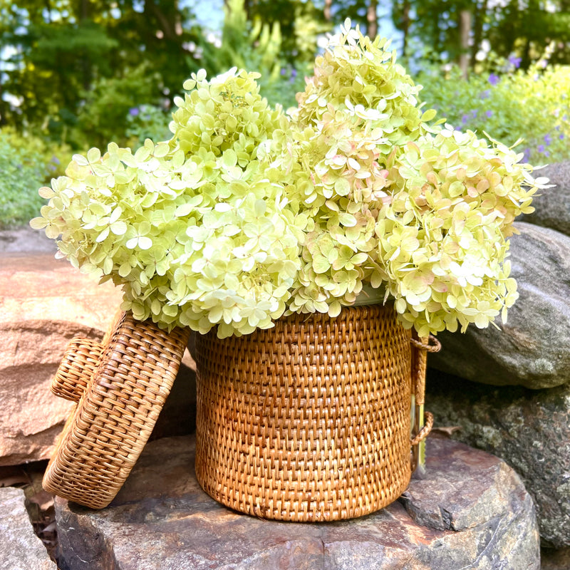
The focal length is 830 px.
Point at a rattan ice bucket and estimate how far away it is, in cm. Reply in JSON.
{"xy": [307, 416], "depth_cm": 77.6}
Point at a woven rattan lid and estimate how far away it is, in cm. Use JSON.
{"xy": [110, 407], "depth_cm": 74.6}
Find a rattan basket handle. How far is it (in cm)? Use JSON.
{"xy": [76, 368], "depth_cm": 83.6}
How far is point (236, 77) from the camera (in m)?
0.804
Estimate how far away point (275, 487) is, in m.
0.788
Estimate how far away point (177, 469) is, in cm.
92.2
